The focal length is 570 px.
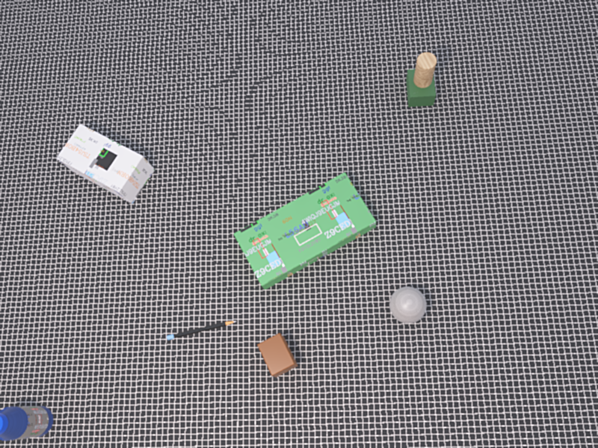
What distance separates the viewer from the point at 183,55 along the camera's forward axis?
109.6 centimetres

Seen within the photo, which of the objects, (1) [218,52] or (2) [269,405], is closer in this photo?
(2) [269,405]

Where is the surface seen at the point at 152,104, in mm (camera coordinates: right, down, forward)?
(-276, -226, 1071)

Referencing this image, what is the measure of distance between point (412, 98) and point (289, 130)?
22.3 cm

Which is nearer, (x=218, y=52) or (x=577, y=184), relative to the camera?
(x=577, y=184)

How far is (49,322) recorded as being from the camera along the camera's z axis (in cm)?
96.4

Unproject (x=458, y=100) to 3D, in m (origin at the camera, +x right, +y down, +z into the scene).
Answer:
(0.285, -0.221, 1.013)

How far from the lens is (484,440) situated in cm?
84.6

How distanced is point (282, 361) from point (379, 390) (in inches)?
6.26

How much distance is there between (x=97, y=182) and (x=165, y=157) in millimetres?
127

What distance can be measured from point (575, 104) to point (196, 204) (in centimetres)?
68.5

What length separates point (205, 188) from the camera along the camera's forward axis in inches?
39.75

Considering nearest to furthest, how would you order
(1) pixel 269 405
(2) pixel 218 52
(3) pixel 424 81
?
(1) pixel 269 405
(3) pixel 424 81
(2) pixel 218 52

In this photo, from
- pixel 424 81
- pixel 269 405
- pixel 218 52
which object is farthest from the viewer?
pixel 218 52

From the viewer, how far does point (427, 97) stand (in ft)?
3.237

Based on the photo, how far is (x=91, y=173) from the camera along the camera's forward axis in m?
0.971

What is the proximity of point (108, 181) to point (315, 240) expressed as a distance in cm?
36.6

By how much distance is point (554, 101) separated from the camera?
3.262ft

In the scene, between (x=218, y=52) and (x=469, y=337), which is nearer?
(x=469, y=337)

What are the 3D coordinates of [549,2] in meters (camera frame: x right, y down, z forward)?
(0.464, -0.411, 1.053)

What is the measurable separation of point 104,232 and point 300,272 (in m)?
0.357

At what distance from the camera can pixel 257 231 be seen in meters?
0.939

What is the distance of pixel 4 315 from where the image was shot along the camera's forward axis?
3.202ft
